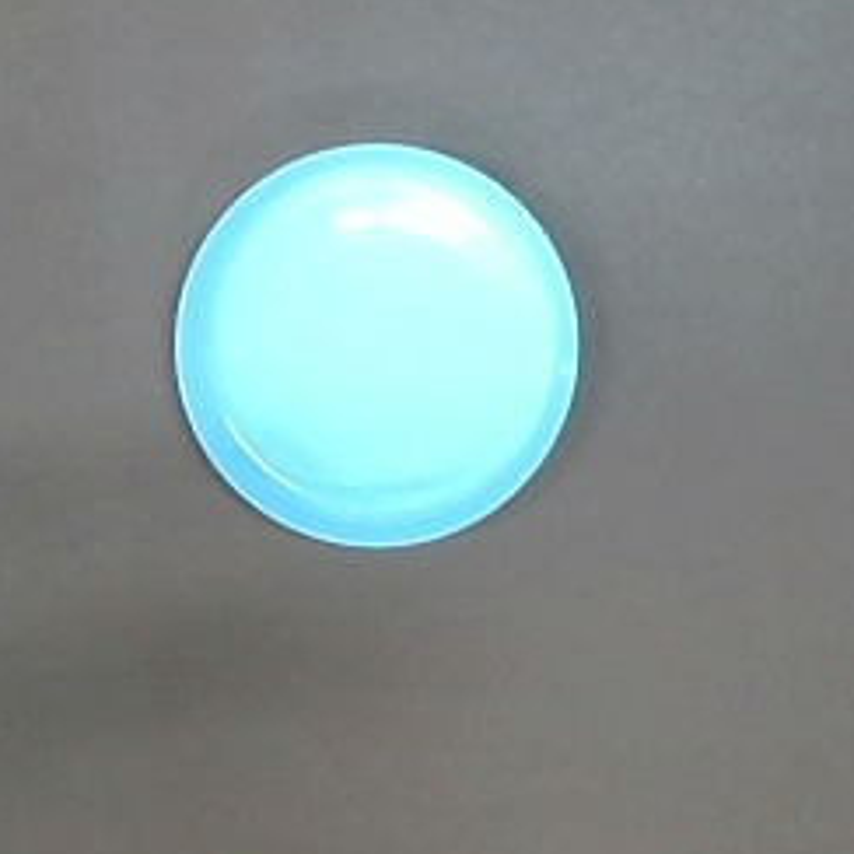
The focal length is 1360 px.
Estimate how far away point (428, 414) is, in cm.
63.6
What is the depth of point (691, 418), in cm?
63.8
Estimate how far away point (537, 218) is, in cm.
62.7
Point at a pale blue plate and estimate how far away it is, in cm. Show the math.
Pixel: (379, 309)
Endpoints: (376, 145), (376, 547)
Apparent size = 547 − 145 = 402 px
Real size ≈ 18.5 cm
Distance = focal length × real size ÷ apparent size = 1360 × 18.5 ÷ 402 = 62.6 cm
